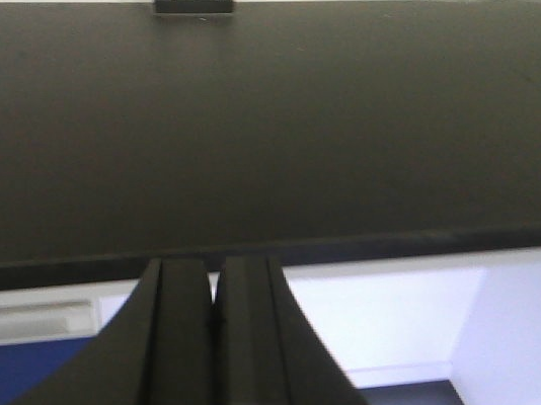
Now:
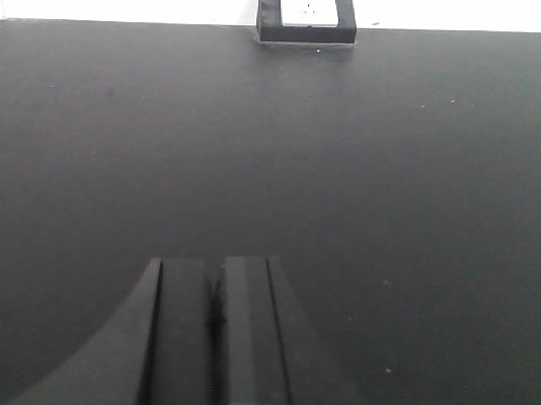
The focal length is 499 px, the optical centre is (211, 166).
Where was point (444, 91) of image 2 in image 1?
[298, 43]
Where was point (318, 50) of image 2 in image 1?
[205, 19]
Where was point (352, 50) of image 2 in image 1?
[232, 18]
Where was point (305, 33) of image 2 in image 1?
[192, 5]
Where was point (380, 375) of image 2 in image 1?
[215, 198]
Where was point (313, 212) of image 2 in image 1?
[184, 121]
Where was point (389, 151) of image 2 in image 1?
[247, 83]
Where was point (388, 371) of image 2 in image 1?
[220, 196]
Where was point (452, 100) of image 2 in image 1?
[302, 49]
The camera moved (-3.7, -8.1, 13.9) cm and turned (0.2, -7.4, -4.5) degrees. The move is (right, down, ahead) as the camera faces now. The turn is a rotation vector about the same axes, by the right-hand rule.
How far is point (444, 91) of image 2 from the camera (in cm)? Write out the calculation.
Same point in image 1: (298, 43)
Lens distortion: small
Without the rotation = (298, 43) rotated by (-0.2, 7.4, 4.5) degrees = (376, 51)
Disparity in x = 376 - 444 = -68 px
Pixels from centre = 376 - 211 = 165 px
Depth = (focal length * move right - pixels from centre * move ahead) / disparity = (499 * (-3.7) - 165 * 13.9) / (-68) = (-1846.3 - 2293.5) / (-68) = -4139.8 / (-68) = 60.9 cm
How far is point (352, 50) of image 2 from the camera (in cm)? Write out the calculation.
Same point in image 1: (232, 18)
Lens distortion: small
Without the rotation = (232, 18) rotated by (-0.2, 7.4, 4.5) degrees = (309, 22)
Disparity in x = 309 - 352 = -43 px
Pixels from centre = 309 - 211 = 98 px
Depth = (focal length * move right - pixels from centre * move ahead) / disparity = (499 * (-3.7) - 98 * 13.9) / (-43) = (-1846.3 - 1362.2) / (-43) = -3208.5 / (-43) = 74.6 cm
